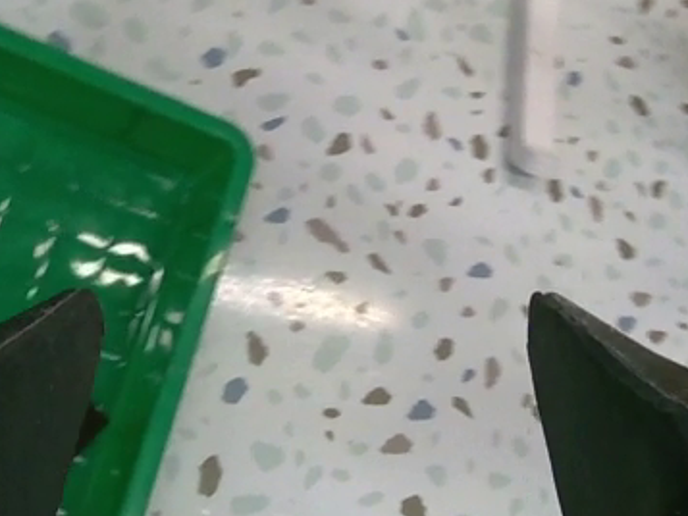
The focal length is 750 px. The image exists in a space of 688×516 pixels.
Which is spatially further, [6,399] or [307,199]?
[307,199]

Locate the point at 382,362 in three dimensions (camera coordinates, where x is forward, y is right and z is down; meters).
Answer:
(0.468, 0.024, 0.063)

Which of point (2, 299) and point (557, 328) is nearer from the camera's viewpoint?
point (557, 328)

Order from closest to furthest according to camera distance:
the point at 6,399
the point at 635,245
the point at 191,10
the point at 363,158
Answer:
the point at 6,399
the point at 191,10
the point at 363,158
the point at 635,245

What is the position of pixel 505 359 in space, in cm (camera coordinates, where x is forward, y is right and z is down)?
(51.0, 10.8, 6.7)

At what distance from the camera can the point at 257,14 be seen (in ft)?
1.529

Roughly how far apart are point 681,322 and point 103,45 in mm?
469

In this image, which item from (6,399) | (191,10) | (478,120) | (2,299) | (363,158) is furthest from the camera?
(478,120)

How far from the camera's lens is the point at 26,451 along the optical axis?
116 millimetres

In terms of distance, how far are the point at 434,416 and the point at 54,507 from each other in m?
0.368

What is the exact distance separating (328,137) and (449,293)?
0.425 ft

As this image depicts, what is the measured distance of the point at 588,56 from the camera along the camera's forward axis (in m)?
0.594

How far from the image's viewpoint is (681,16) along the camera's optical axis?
0.657 m

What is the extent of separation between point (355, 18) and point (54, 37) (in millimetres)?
196

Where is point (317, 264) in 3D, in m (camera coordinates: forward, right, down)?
(0.458, -0.016, 0.003)

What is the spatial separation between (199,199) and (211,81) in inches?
3.46

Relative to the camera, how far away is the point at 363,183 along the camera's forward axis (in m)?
0.482

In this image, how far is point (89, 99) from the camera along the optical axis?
366 millimetres

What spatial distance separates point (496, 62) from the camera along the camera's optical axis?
1.800ft

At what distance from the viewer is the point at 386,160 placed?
1.615ft

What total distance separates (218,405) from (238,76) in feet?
0.638

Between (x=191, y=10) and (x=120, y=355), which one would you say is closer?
(x=120, y=355)

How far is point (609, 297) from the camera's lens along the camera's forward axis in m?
0.561
